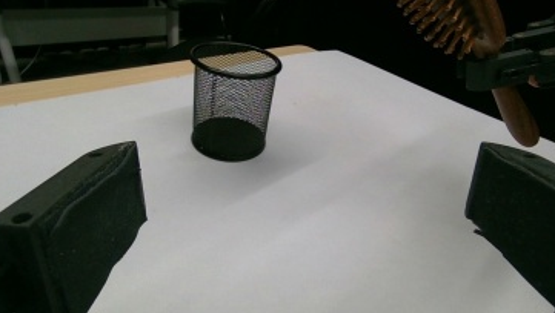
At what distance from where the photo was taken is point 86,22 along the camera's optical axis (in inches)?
60.83

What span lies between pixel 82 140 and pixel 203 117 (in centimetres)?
13.1

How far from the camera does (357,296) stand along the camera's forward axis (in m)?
0.245

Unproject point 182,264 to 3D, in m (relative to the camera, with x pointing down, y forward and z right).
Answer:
(0.079, 0.246, -0.070)

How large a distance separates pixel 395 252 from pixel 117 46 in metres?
2.330

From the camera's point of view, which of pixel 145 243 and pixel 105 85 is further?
pixel 105 85

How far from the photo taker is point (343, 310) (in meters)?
0.235

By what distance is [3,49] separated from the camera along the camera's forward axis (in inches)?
53.85

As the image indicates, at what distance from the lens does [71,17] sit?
1.494m

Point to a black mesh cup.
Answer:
[234, 102]

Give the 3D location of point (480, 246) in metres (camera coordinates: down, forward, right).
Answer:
(0.084, 0.307, 0.190)

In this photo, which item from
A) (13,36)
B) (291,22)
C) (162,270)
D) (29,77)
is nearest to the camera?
(162,270)

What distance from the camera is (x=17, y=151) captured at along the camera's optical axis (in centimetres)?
31.7

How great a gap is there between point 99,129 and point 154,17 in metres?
1.605

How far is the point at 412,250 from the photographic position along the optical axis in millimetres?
290

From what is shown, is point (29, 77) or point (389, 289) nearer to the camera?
point (389, 289)

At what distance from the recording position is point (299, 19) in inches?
46.76

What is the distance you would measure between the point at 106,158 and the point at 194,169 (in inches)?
10.15
